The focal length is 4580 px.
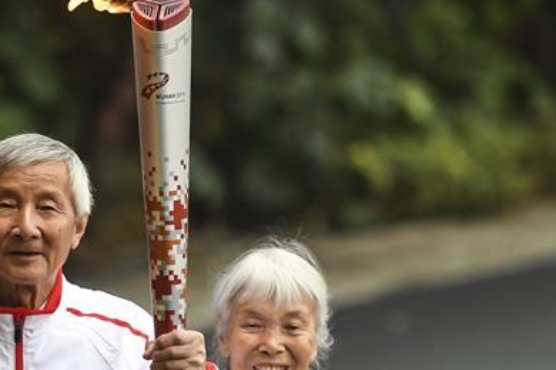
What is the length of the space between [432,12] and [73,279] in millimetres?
10501

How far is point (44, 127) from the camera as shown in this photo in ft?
105

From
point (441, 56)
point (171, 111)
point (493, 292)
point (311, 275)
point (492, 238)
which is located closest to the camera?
point (171, 111)

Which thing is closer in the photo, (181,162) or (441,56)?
(181,162)

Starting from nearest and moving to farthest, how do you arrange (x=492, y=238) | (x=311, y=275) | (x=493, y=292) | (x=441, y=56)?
1. (x=311, y=275)
2. (x=493, y=292)
3. (x=492, y=238)
4. (x=441, y=56)

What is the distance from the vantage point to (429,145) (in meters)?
36.3

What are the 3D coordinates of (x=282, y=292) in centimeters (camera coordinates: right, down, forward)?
(1, 19, 812)

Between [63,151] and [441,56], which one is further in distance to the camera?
[441,56]

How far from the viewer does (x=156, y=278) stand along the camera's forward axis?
22.7ft

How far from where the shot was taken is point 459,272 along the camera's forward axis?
3117 centimetres

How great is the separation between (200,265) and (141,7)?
24.5 meters

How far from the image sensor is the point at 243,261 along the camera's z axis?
27.0ft

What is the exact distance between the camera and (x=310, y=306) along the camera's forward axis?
8163 millimetres

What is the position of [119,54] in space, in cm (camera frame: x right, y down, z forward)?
(-115, -95, 3321)

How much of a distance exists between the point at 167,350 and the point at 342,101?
28.7m

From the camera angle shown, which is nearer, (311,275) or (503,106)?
(311,275)

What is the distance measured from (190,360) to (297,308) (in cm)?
120

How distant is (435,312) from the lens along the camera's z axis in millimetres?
27546

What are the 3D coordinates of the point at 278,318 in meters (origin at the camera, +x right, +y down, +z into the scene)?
(0.00, 0.24, 8.12)

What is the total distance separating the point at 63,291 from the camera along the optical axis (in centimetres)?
772

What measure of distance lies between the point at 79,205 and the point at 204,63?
2606 centimetres

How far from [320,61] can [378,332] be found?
9.85 meters

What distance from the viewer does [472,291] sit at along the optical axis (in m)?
29.3
